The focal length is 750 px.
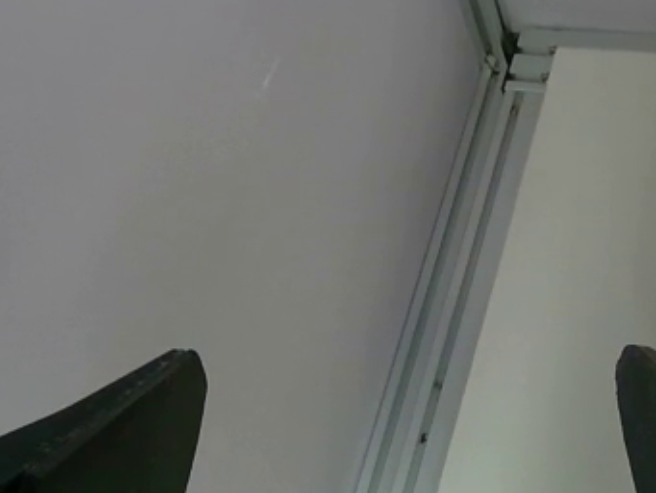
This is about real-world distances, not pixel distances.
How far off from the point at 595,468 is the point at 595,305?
0.123 meters

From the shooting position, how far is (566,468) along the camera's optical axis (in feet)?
1.700

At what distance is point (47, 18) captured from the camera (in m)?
0.301

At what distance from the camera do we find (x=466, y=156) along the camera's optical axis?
678mm

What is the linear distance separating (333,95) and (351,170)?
0.059m

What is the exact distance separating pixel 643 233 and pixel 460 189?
0.168 meters

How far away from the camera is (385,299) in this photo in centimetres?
61.5

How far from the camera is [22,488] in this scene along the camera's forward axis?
8.5 centimetres

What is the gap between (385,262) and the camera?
60.5 centimetres

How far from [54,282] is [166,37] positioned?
0.123 meters

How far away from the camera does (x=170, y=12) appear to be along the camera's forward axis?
0.358 meters

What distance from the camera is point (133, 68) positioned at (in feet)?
1.130

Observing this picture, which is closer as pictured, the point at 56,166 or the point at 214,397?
the point at 56,166

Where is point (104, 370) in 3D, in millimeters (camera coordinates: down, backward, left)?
(57, -356, 102)

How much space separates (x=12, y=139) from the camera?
0.295m

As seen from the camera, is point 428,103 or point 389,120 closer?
point 389,120

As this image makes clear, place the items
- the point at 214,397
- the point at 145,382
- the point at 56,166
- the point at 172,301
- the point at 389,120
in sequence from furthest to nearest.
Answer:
the point at 389,120 → the point at 214,397 → the point at 172,301 → the point at 56,166 → the point at 145,382

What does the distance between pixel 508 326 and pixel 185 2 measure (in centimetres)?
34.6

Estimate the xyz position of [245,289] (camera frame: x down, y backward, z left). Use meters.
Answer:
(0.025, -0.445, 0.047)

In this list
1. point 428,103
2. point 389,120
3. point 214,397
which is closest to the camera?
point 214,397

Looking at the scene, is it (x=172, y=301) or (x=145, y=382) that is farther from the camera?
(x=172, y=301)

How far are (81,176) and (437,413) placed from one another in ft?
1.173

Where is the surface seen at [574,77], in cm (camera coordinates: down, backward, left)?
(-14.8, -64.5, -21.6)
